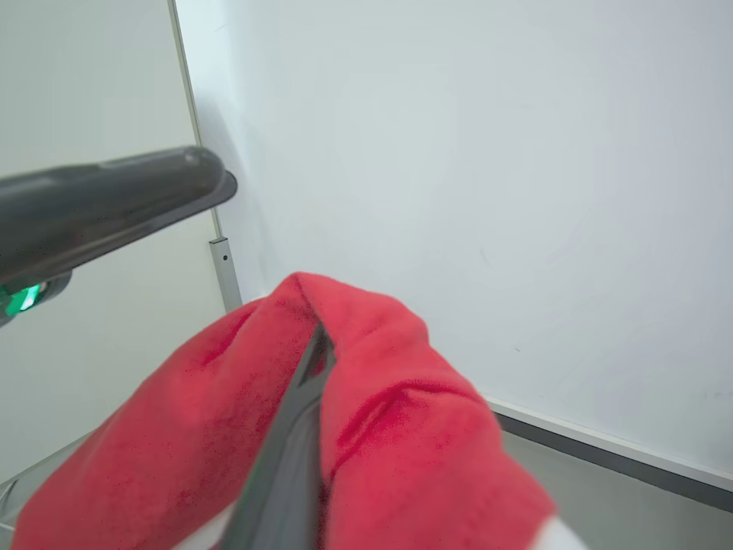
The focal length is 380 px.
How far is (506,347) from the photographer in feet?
2.318

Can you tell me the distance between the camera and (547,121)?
21.85 inches

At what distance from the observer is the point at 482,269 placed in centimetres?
68.5

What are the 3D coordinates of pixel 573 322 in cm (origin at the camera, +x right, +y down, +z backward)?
(33.9, 7.9, -61.8)

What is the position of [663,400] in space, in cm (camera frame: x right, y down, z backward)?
(46.1, 19.5, -57.0)

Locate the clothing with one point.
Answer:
(395,398)

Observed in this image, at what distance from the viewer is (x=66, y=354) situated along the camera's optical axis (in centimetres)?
62.4

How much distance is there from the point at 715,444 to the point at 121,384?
1037 millimetres

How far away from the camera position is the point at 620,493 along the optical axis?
60.4cm

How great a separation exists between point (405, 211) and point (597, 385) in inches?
18.07

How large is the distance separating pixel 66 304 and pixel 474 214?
73.2 cm

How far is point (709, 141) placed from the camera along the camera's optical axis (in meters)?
0.457

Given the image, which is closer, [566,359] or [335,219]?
[566,359]

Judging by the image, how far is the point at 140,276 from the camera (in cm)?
71.9

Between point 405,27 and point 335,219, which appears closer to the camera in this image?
point 405,27

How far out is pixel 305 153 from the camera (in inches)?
33.54

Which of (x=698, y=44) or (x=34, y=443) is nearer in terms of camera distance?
(x=698, y=44)

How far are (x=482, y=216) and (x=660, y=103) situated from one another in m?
0.269
